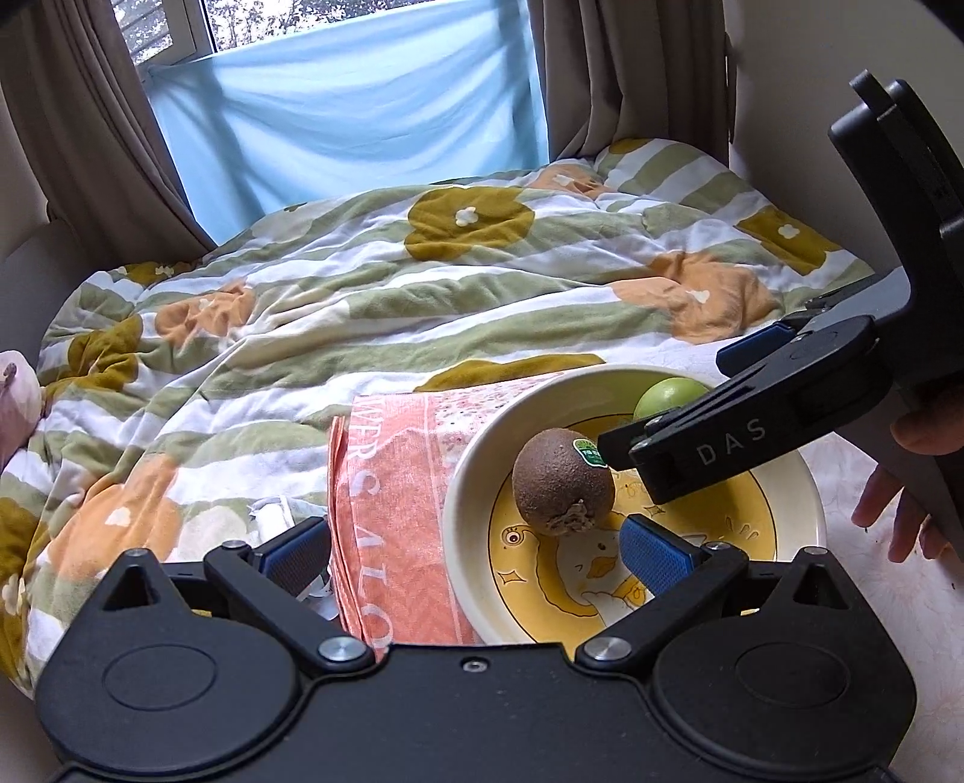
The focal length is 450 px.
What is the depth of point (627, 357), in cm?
57.0
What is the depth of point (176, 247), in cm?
108.2
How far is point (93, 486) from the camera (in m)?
0.518
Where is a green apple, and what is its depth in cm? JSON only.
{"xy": [674, 393], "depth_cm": 22.0}
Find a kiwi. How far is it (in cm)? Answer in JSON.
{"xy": [564, 488], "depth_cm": 20.1}
